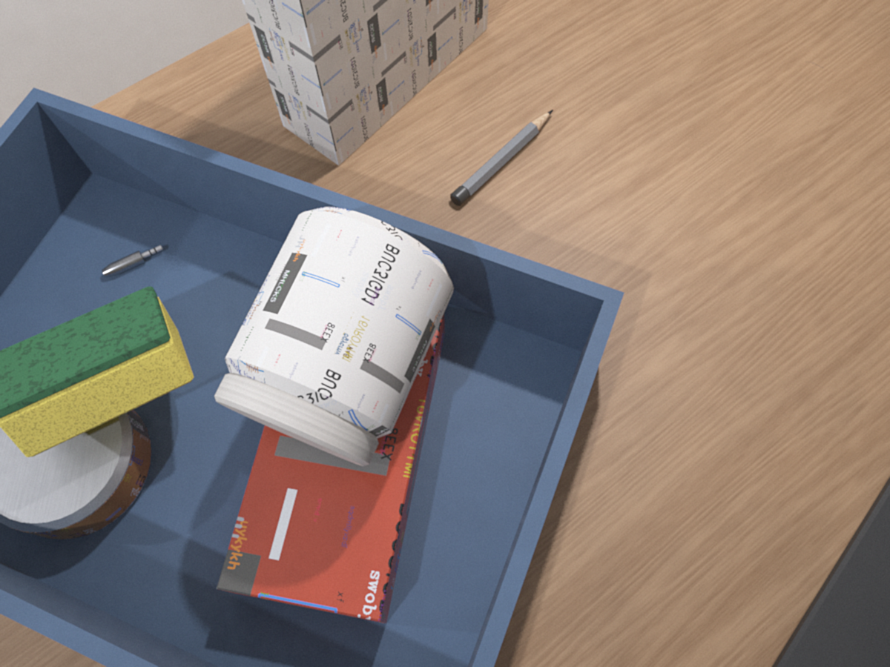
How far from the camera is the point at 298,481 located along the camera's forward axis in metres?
0.375

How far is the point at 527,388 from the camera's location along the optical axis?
43.4 centimetres

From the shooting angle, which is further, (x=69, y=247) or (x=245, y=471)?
(x=69, y=247)

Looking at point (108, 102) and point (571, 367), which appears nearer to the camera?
point (571, 367)

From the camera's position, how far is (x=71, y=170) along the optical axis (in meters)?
0.484

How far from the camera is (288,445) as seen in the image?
1.257 ft

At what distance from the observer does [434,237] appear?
394 mm

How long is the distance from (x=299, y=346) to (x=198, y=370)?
0.160 metres

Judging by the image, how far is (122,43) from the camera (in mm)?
767

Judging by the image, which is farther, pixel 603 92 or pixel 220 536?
pixel 603 92

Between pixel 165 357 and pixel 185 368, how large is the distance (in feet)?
0.042

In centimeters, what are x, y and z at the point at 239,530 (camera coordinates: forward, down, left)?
(36.5, 10.1, 10.5)

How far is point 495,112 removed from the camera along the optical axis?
524 millimetres

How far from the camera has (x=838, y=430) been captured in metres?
0.424

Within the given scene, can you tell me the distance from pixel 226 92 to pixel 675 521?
43.3 centimetres

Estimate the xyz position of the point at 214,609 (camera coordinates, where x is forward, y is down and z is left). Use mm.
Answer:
(385, 150, 125)

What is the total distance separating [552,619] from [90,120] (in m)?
0.397
